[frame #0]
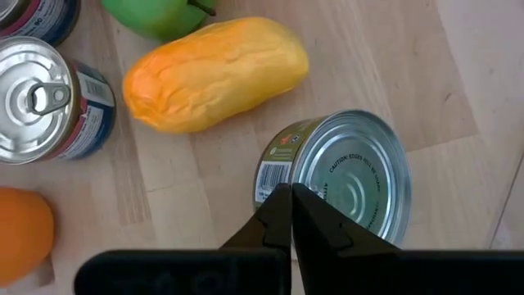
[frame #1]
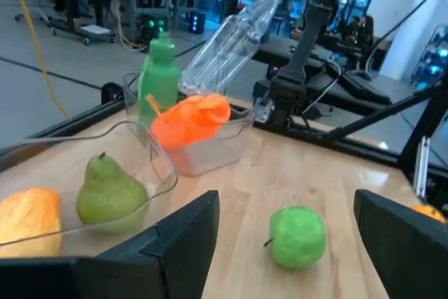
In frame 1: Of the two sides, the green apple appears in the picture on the right.
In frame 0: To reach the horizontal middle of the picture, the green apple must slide right.
